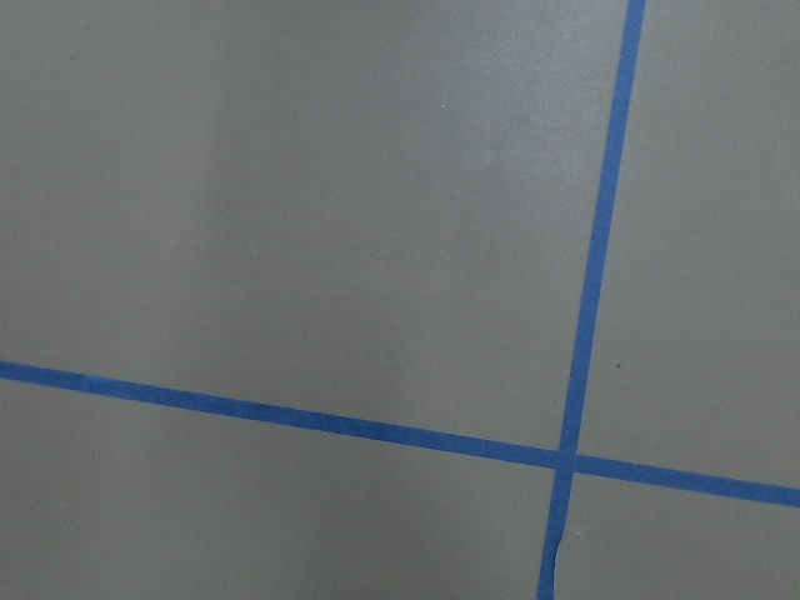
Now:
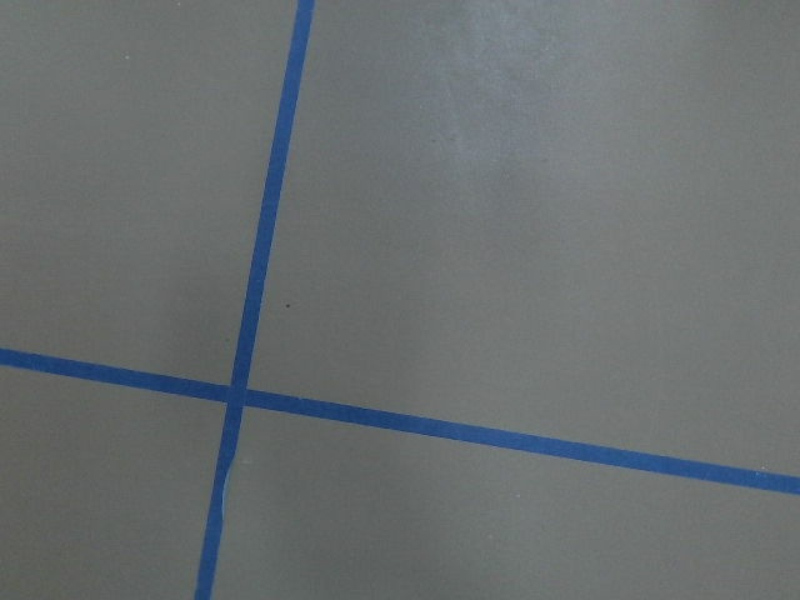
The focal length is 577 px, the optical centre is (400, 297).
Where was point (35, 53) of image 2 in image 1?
[345, 99]
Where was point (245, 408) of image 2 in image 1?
[575, 474]
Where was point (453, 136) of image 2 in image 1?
[784, 189]
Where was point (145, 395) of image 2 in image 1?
[468, 461]
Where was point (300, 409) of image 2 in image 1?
[634, 477]
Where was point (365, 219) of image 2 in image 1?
[697, 275]
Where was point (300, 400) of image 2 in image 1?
[634, 467]
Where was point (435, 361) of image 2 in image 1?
[776, 426]
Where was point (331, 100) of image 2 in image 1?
[657, 151]
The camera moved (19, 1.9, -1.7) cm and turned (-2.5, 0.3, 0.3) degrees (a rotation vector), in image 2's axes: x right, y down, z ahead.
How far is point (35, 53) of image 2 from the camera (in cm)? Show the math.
In image 1: (345, 99)
Lens distortion: small
With the camera's turn undone = (345, 99) rotated by (2.5, -0.3, -0.3) degrees = (340, 71)
Parallax in x = 340 - 35 = 305 px
Pixels from centre = 340 - 400 = -60 px
Depth = (focal length * move right - pixels from centre * move ahead) / parallax = (577 * 19 - (-60) * (-1.7)) / 305 = (10963 - 102) / 305 = 10861 / 305 = 35.6 cm
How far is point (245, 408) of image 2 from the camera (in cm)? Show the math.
In image 1: (575, 474)
Lens distortion: small
With the camera's turn undone = (575, 474) rotated by (2.5, -0.3, -0.3) degrees = (570, 446)
Parallax in x = 570 - 245 = 325 px
Pixels from centre = 570 - 400 = 170 px
Depth = (focal length * move right - pixels from centre * move ahead) / parallax = (577 * 19 - 170 * (-1.7)) / 325 = (10963 - (-289)) / 325 = 11252 / 325 = 34.6 cm
